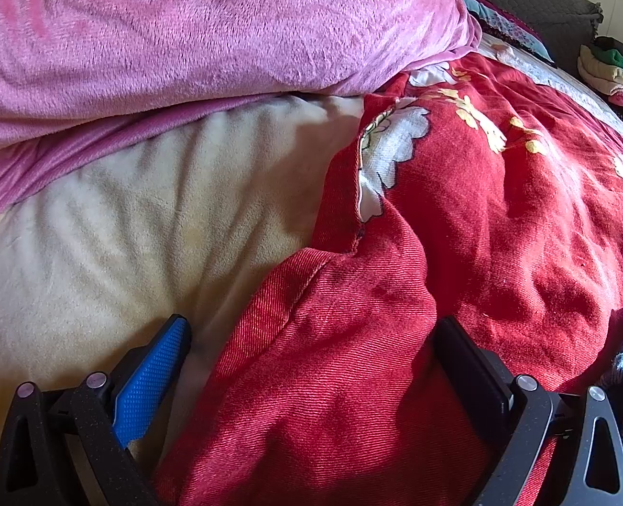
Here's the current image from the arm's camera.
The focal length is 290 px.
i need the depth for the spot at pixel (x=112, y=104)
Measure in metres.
0.099 metres.
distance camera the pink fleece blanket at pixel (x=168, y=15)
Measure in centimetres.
8.0 centimetres.
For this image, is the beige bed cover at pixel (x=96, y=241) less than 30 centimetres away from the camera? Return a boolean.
True
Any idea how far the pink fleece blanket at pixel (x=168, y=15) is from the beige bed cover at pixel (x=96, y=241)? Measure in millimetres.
110 millimetres.
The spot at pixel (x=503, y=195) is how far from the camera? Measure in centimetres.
13.1 centimetres.
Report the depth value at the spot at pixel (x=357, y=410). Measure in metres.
0.072 metres.
